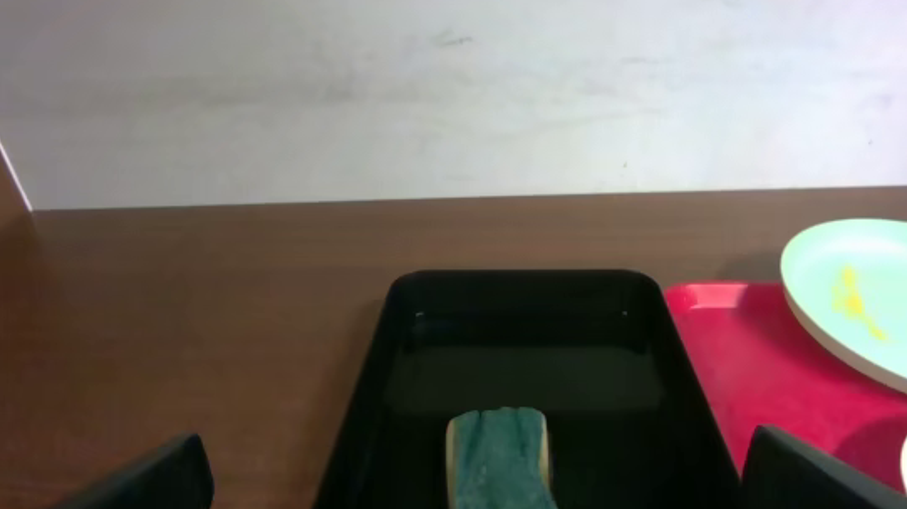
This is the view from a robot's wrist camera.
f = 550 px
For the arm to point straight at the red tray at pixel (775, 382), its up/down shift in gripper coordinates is 15 cm down.
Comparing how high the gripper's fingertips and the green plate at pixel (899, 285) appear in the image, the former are lower.
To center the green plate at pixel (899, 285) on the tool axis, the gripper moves 32 cm to the right and 12 cm down.
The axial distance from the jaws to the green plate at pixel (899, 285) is 29 cm.
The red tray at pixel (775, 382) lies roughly 32 cm from the fingertips.
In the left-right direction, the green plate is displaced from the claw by 32 cm to the right.
